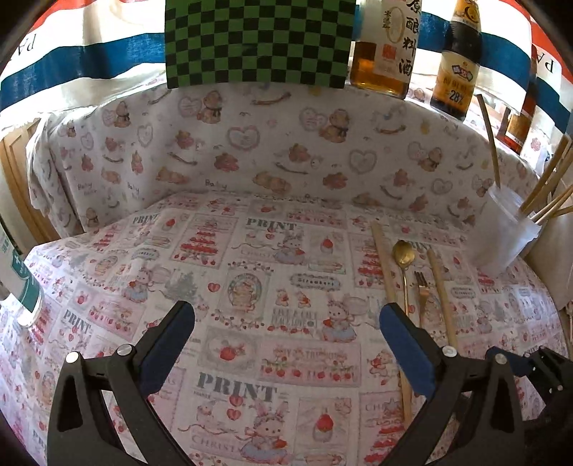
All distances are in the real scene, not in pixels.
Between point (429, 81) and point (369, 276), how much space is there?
0.300 metres

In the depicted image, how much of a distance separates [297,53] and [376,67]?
3.56 inches

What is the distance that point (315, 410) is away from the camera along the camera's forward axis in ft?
0.363

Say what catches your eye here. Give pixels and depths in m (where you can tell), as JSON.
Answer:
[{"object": "green checkered cloth", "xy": [258, 39]}, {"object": "cup", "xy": [501, 233]}, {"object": "green label", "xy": [21, 286]}, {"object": "spoon", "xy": [403, 254], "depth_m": 0.203}]

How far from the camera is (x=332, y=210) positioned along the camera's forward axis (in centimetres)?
26.3

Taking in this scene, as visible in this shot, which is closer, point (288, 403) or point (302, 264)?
point (288, 403)

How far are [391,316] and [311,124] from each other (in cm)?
19.1

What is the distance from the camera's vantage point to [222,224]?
9.09 inches

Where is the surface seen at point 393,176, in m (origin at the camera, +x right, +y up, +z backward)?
(0.133, 0.077, -0.241)

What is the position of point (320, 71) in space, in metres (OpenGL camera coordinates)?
(0.031, 0.148, -0.150)

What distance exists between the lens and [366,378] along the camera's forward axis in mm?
127

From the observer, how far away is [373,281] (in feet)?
0.626

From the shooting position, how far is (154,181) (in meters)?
0.249

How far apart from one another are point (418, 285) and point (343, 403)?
13.6 centimetres

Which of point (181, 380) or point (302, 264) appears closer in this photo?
point (181, 380)

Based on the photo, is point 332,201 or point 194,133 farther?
point 332,201

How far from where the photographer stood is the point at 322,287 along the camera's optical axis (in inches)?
7.22

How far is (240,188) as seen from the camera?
267 mm
